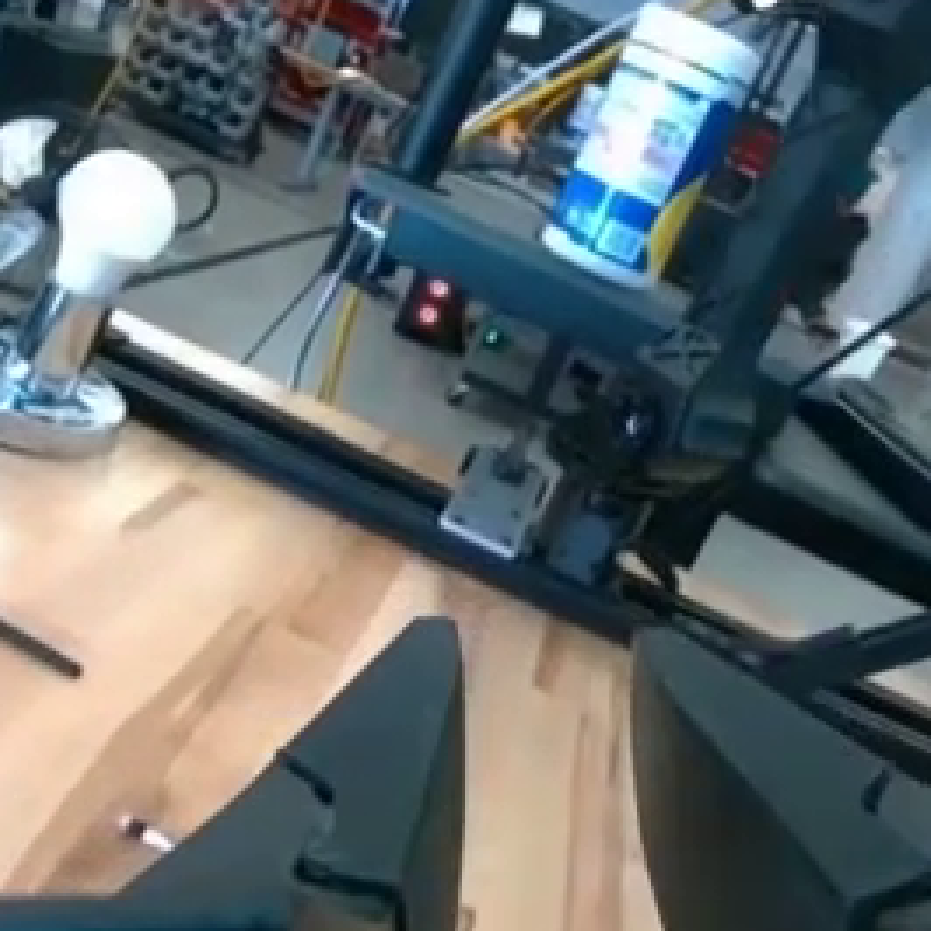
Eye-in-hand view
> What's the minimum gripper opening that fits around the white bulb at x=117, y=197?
0.057 meters
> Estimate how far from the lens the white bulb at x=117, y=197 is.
0.565 meters
